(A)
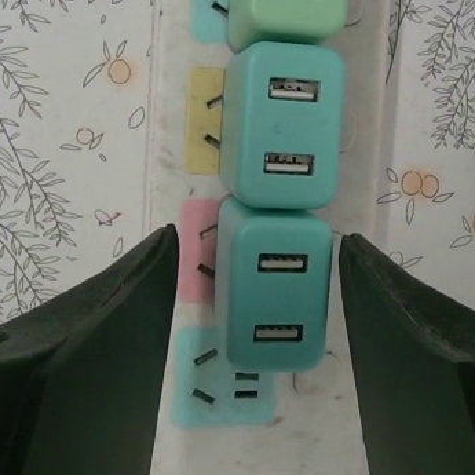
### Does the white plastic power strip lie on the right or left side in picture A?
right

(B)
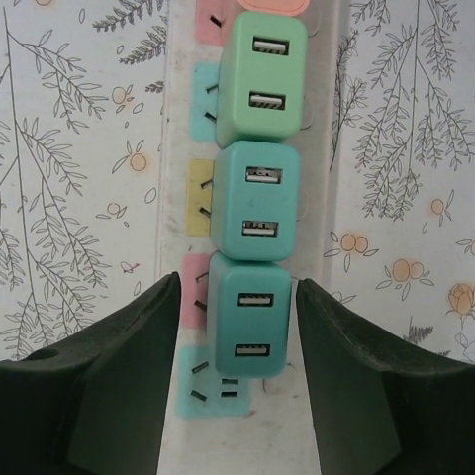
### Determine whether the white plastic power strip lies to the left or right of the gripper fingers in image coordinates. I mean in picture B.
right

